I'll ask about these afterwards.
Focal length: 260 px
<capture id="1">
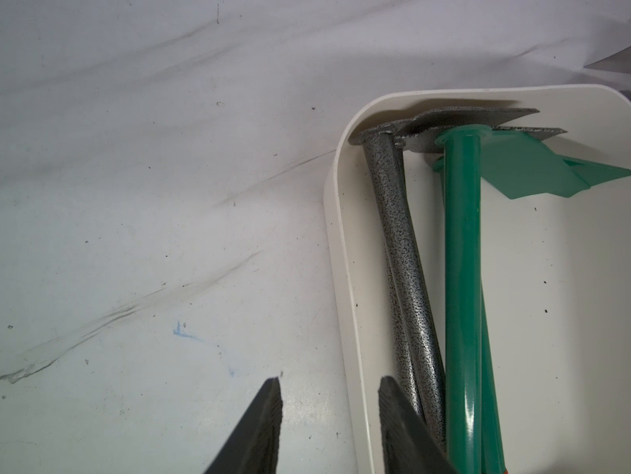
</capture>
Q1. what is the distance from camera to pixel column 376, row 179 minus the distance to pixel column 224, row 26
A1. -3.5 centimeters

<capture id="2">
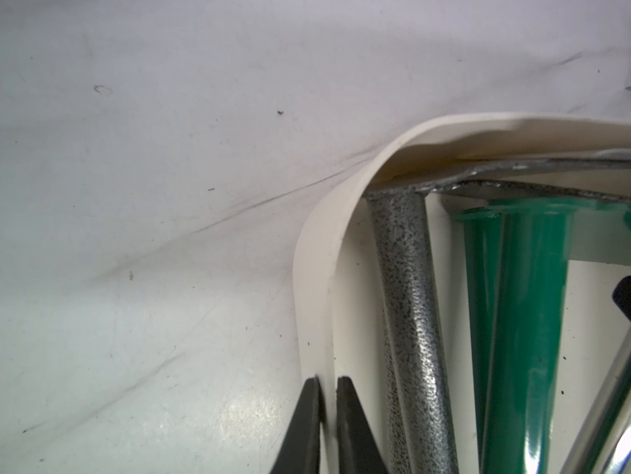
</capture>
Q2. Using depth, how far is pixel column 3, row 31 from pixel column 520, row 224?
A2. 21.8 centimeters

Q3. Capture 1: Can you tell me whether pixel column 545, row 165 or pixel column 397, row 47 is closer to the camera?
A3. pixel column 545, row 165

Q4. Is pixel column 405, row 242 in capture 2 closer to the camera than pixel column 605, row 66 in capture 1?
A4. yes

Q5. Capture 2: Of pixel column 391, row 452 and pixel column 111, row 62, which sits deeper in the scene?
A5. pixel column 391, row 452

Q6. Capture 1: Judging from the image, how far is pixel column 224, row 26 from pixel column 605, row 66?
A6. 40.2 centimeters

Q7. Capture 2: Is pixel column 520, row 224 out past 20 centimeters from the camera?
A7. no

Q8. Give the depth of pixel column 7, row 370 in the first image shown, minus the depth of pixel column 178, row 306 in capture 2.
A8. 6.2 centimeters

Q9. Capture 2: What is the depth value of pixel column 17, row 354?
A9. 11.3 centimeters

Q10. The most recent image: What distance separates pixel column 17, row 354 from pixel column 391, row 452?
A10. 18.5 centimeters

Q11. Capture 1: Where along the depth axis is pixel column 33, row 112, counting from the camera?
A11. 19.9 centimeters

